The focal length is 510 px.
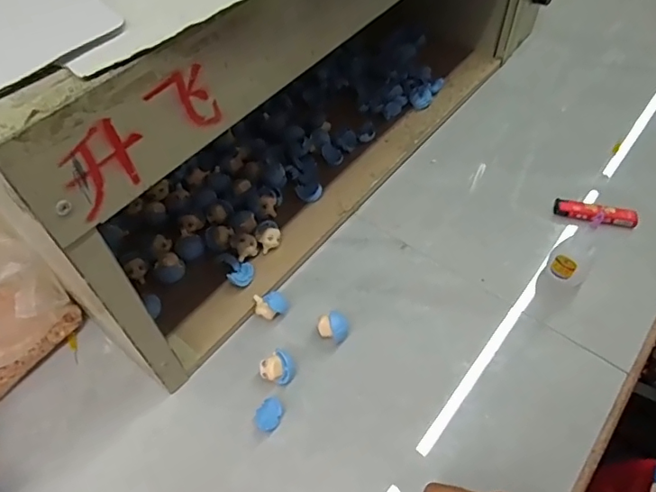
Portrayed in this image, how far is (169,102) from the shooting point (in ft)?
0.893

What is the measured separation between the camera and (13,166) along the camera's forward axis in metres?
0.221

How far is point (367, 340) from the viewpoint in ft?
1.501

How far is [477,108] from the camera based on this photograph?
0.600 m

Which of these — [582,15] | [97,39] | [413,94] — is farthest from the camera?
[582,15]

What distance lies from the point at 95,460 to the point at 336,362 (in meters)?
0.206

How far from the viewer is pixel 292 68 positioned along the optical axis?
340mm

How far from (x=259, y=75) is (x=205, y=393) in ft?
0.857

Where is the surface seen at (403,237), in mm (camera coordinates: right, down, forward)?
(77, -9, 522)

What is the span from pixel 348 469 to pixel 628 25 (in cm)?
84.0

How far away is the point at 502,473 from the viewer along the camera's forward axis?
392 millimetres

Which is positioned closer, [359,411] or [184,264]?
[359,411]

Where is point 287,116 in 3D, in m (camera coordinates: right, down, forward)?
(-0.047, -0.151, 0.594)

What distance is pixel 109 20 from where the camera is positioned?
251 mm

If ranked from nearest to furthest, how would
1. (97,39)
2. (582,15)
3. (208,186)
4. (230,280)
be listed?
(97,39)
(230,280)
(208,186)
(582,15)

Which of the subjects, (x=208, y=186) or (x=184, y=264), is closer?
(x=184, y=264)

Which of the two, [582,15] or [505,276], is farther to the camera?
[582,15]

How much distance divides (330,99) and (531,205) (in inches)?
10.38

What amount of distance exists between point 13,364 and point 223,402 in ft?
0.589

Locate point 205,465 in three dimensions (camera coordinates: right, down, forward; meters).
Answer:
(-0.094, 0.169, 0.392)

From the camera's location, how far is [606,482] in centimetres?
76.2

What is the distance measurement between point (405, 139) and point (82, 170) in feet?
1.317

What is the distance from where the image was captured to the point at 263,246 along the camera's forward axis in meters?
0.497
